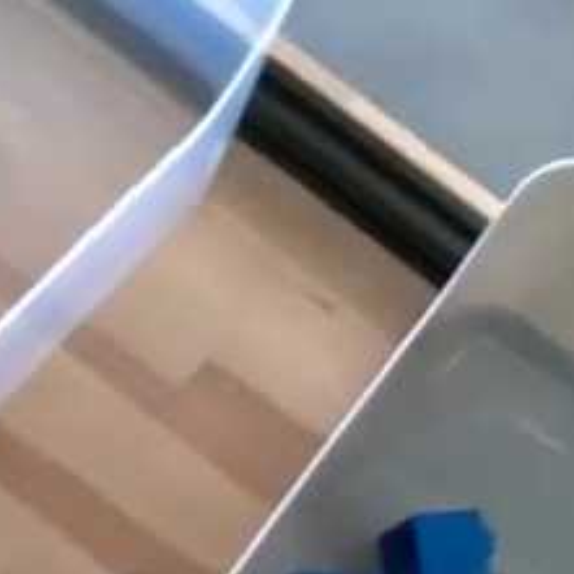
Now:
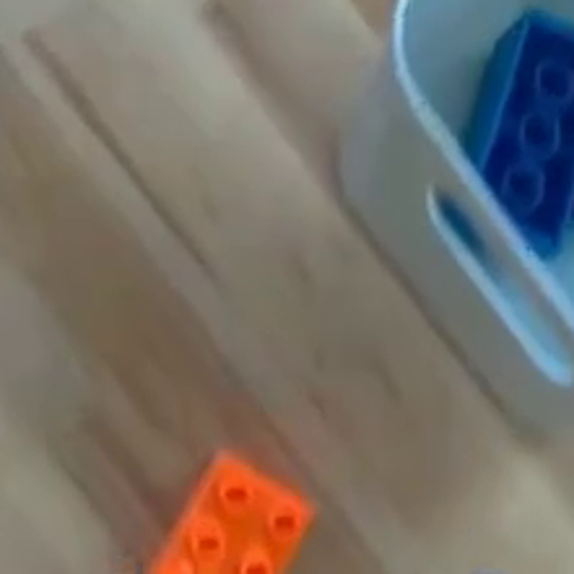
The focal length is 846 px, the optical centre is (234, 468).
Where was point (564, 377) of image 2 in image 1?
out of view
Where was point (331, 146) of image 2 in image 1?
out of view
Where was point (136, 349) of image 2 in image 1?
out of view
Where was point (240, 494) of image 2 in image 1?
out of view
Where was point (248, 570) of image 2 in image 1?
out of view
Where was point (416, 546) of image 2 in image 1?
out of view
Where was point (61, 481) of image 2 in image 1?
out of view
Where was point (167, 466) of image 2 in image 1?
out of view
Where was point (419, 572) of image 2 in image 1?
out of view
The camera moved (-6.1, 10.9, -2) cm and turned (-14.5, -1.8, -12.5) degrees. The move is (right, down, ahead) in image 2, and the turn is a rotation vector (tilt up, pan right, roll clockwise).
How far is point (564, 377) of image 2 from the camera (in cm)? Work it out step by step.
In image 1: out of view, so can't triangulate
Depth by eye ≈ 22.5 cm
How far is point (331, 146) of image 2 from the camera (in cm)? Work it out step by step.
In image 1: out of view, so can't triangulate
Depth by eye ≈ 26.6 cm
